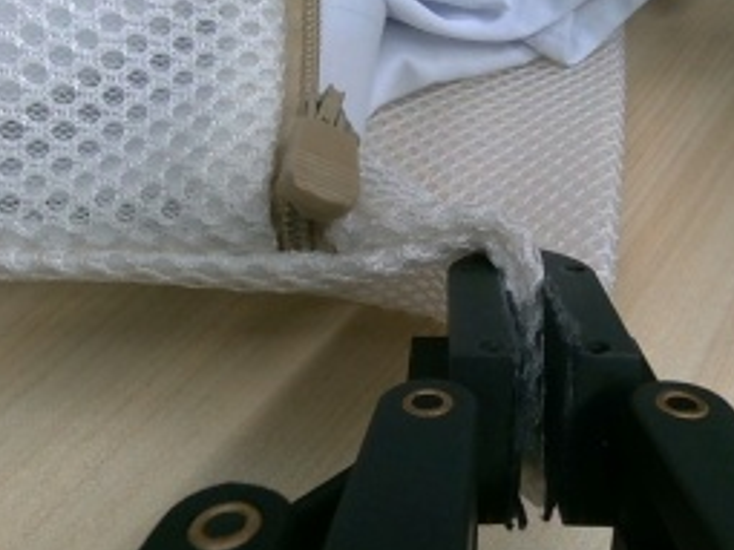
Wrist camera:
[request] Judge whether the point at (x=674, y=404) lies more than 9 centimetres away from the camera. (Y/N)
[reply] N.
[request] What's the z-distance of the point at (x=358, y=303) from the camera? (in centimetres) Use a full sentence.
[reply] The estimated depth of the point at (x=358, y=303) from the camera is 13 centimetres.
[request] What's the distance to the point at (x=513, y=145) from the camera position? (in centimetres) Use a full sentence.
[reply] The z-distance from the camera to the point at (x=513, y=145) is 16 centimetres.
[request] What's the spatial distance between the point at (x=234, y=465) and the point at (x=93, y=27)? (in centimetres) Use a full sentence.
[reply] The distance separating the point at (x=234, y=465) and the point at (x=93, y=27) is roughly 8 centimetres.
[request] does the point at (x=709, y=10) sit closer to the lens than the point at (x=93, y=27) does
(Y/N)
[reply] N.
[request] What's the range from the camera to the point at (x=234, y=465)? (in centimetres) Use a full sentence.
[reply] The estimated depth of the point at (x=234, y=465) from the camera is 12 centimetres.
[request] How far does the point at (x=582, y=300) lie from the point of view of this shot? (in centimetres) Use a full sentence.
[reply] From where the picture was taken, the point at (x=582, y=300) is about 8 centimetres away.
[request] How far is the point at (x=582, y=300) away from the point at (x=513, y=145)? (in centimetres) Use a full sentence.
[reply] The estimated distance from the point at (x=513, y=145) to the point at (x=582, y=300) is 8 centimetres.
